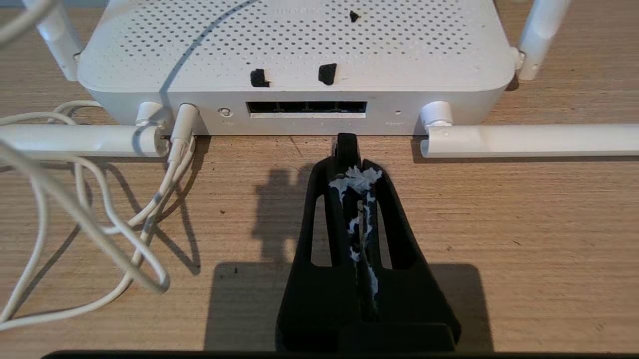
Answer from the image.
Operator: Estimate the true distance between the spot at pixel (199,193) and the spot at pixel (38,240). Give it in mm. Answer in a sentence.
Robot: The direct distance between the spot at pixel (199,193) and the spot at pixel (38,240) works out to 68 mm.
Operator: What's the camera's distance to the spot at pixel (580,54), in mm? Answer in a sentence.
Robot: Relative to the camera, the spot at pixel (580,54) sits at a depth of 187 mm.
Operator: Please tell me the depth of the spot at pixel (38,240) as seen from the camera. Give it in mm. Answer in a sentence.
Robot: The range from the camera to the spot at pixel (38,240) is 138 mm.
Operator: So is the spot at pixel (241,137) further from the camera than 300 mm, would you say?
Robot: no
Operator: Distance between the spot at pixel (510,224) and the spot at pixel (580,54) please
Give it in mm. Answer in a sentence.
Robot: The real-world distance between the spot at pixel (510,224) and the spot at pixel (580,54) is approximately 124 mm.
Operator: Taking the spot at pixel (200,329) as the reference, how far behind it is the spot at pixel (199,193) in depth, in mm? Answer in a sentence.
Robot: Relative to the spot at pixel (200,329), the spot at pixel (199,193) is further back by 27 mm.
